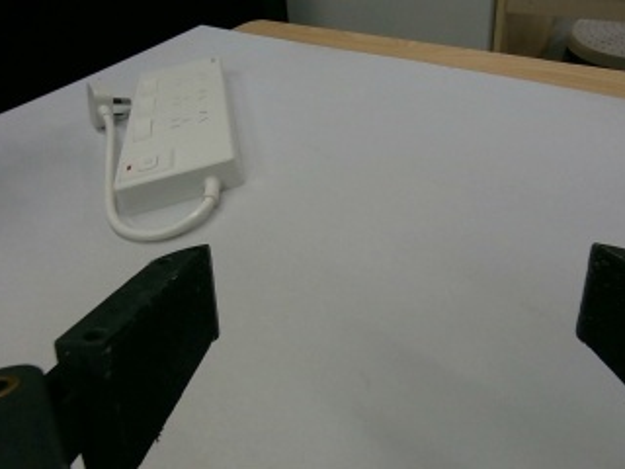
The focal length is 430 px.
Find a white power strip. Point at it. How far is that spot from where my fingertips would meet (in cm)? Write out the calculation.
Where the fingertips would meet: pixel (392, 267), depth: about 11.2 cm
White power strip: pixel (178, 145), depth: about 31.8 cm
Forward = object depth - fingertip depth = 31.8 - 11.2 = 20.6 cm
Right of the fingertips: about -14.4 cm
Down from the fingertips: about -7.6 cm
Total distance = sqrt(forward^2 + right^2 + down^2) = sqrt(20.6^2 + (-14.4)^2 + (-7.6)^2) = 26.3 cm
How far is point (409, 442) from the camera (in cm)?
17.1
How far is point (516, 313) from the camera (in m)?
0.21
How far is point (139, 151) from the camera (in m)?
0.32
